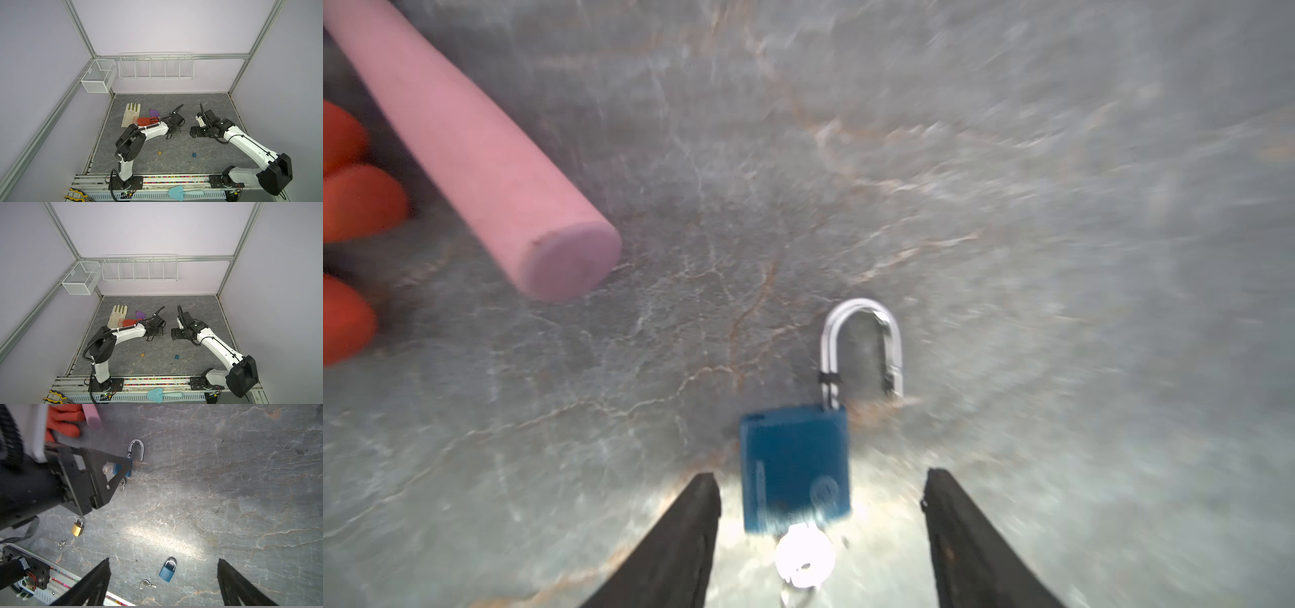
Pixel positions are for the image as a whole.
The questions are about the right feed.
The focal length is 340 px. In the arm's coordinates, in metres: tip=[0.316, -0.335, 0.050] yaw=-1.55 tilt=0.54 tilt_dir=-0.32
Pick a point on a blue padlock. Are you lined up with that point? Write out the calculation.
Blue padlock: at (795, 461)
Going straight down, the gripper lands at: (799, 465)
Gap right in the image: about -0.002 m
Gap up in the image: about 0.001 m
Image right, in the arm's axes = (cos(yaw), sin(yaw)) = (cos(-1.55), sin(-1.55)) = (0.021, -1.000)
Image up, in the arm's axes = (-sin(yaw), cos(yaw)) = (1.000, 0.021)
Move = gap right * image right + gap up * image up = -0.002 * (0.021, -1.000) + 0.001 * (1.000, 0.021) = (0.001, 0.002) m
Goal = tip + move = (0.316, -0.335) + (0.001, 0.002) = (0.317, -0.333) m
Distance to move = sqrt(0.001^2 + 0.002^2) = 0.002 m
Lined up (within 0.02 m)? 0.002 < 0.02, so yes
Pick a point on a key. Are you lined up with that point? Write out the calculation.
Key: at (805, 554)
Going straight down, the gripper lands at: (799, 465)
Gap right in the image: about 0.002 m
Gap up in the image: about -0.032 m
Image right, in the arm's axes = (cos(yaw), sin(yaw)) = (cos(-1.55), sin(-1.55)) = (0.021, -1.000)
Image up, in the arm's axes = (-sin(yaw), cos(yaw)) = (1.000, 0.021)
Move = gap right * image right + gap up * image up = 0.002 * (0.021, -1.000) + (-0.032) * (1.000, 0.021) = (-0.032, -0.003) m
Goal = tip + move = (0.316, -0.335) + (-0.032, -0.003) = (0.284, -0.338) m
Distance to move = sqrt((-0.032)^2 + (-0.003)^2) = 0.032 m
Lined up (within 0.02 m)? 0.032 >= 0.02, so no
